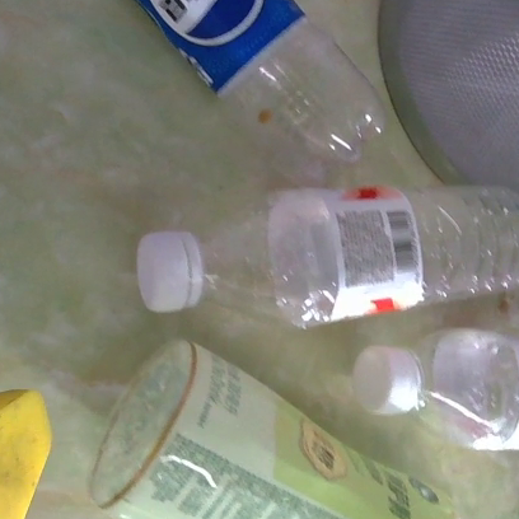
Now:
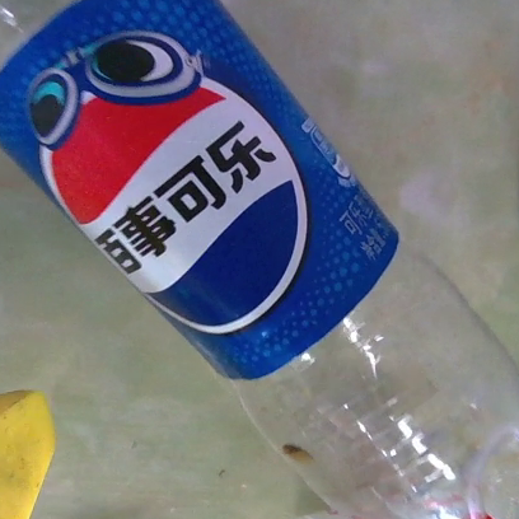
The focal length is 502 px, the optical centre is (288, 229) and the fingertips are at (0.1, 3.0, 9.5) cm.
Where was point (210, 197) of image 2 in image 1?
out of view
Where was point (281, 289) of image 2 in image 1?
[251, 19]
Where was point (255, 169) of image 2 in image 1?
out of view
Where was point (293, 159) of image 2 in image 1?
out of view
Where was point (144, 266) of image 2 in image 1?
[189, 9]
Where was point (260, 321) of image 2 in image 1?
[240, 36]
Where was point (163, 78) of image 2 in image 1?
out of view
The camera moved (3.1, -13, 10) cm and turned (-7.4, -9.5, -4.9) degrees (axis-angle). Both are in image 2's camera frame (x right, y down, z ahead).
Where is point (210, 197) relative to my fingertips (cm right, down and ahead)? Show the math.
Same point in image 1: out of view, so can't triangulate
Depth by eye: about 8.9 cm
Right of the camera = (x - centre x) * depth / focal length = (210 - 288) * 8.9 / 502 = -1.4 cm
Down from the camera = (y - centre y) * depth / focal length = (197 - 229) * 8.9 / 502 = -0.6 cm
Offset = (right, down, depth) - fingertips = (-1.4, -0.6, 8.9) - (0.1, 3.0, 9.5) = (-1.5, -3.6, -0.6) cm
Between the fingers? no
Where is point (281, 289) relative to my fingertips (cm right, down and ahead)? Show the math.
Same point in image 1: (251, 19)
Lens distortion: small
Without the rotation = (251, 19) rotated by (7.4, 9.5, 4.9) degrees = (357, -62)
Shift in y = -62 - 289 = -351 px
Pixels from centre = -62 - 229 = -291 px
Depth = (focal length * move down - pixels from centre * move ahead) / shift = (502 * (-13) - (-291) * 10) / (-351) = (-6526 - (-2910)) / (-351) = -3616 / (-351) = 10.3 cm
Right of the camera = (x - centre x) * depth / focal length = (281 - 288) * 10.3 / 502 = -0.1 cm
Down from the camera = (y - centre y) * depth / focal length = (289 - 229) * 10.3 / 502 = 1.2 cm
Offset = (right, down, depth) - fingertips = (-0.1, 1.2, 10.3) - (0.1, 3.0, 9.5) = (-0.2, -1.8, 0.8) cm
Between the fingers? no
